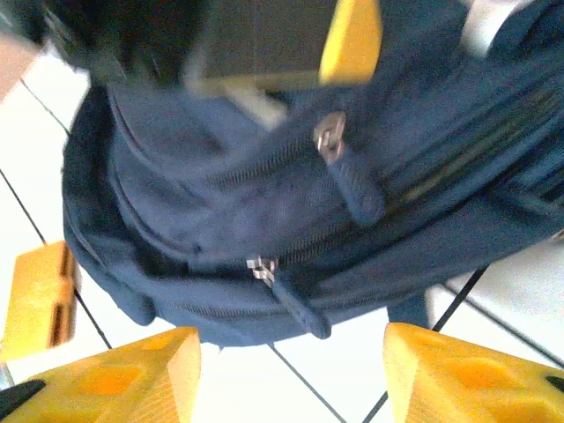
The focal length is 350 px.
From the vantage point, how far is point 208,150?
148 millimetres

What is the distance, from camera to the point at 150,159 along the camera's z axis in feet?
0.526

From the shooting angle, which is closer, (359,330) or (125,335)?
(359,330)

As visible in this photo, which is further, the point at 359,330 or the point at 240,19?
the point at 359,330

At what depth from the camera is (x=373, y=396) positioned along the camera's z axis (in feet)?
0.660

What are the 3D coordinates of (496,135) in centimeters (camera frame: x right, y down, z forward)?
(9.1, -3.4, 14.6)

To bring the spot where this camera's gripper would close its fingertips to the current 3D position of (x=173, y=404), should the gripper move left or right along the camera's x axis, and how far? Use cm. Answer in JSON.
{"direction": "left", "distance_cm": 2.5}

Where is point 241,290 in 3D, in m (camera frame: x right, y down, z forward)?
(-0.018, 0.034, 0.156)

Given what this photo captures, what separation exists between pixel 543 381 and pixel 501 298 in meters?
0.151

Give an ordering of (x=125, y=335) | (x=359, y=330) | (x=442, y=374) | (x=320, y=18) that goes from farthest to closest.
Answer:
(x=125, y=335)
(x=359, y=330)
(x=320, y=18)
(x=442, y=374)

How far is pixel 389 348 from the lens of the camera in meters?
0.087

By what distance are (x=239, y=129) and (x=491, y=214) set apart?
114 millimetres

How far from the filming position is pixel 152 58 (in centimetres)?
8.7

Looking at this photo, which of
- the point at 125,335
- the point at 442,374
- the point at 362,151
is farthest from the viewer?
the point at 125,335

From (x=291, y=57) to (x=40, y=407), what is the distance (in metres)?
0.091

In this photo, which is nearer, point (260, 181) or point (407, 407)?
point (407, 407)

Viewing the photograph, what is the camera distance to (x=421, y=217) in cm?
15.5

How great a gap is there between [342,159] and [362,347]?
0.133m

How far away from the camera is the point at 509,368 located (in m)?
0.065

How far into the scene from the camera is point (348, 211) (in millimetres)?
143

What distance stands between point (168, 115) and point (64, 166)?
13.7cm

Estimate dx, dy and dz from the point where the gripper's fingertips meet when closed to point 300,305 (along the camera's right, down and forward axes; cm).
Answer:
(0.6, 0.2, 4.7)

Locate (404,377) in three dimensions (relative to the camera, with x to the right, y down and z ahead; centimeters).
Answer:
(2.7, 3.6, 7.7)

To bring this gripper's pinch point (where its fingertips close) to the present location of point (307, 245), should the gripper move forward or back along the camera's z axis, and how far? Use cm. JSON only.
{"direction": "forward", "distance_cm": 5.5}

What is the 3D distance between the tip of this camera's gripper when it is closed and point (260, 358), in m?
0.155

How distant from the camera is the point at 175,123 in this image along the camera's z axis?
166 millimetres

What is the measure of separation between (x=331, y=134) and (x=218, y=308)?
9.5 centimetres
